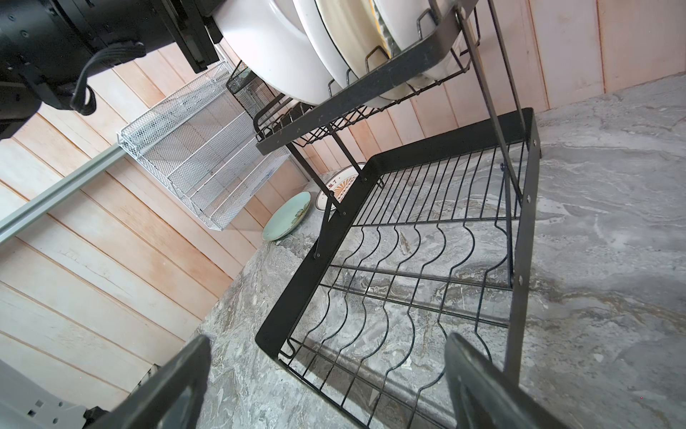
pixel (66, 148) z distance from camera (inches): 22
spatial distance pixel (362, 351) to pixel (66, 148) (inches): 30
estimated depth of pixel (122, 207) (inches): 24
